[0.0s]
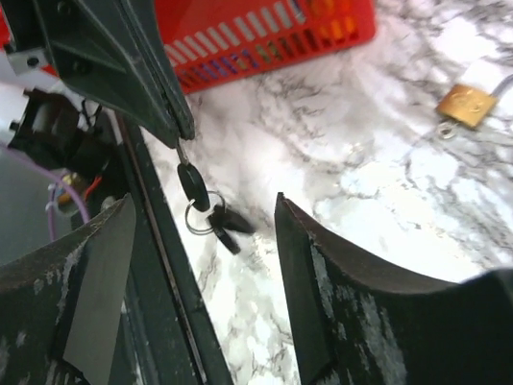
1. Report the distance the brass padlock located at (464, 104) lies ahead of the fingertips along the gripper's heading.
approx. 0.163 m
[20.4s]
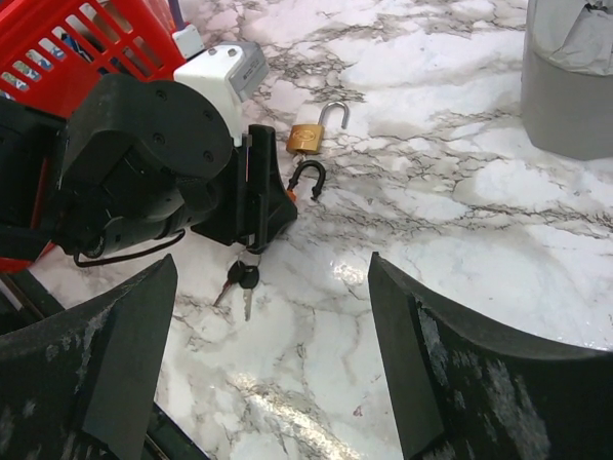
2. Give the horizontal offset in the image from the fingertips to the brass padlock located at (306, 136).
right: 0.028 m
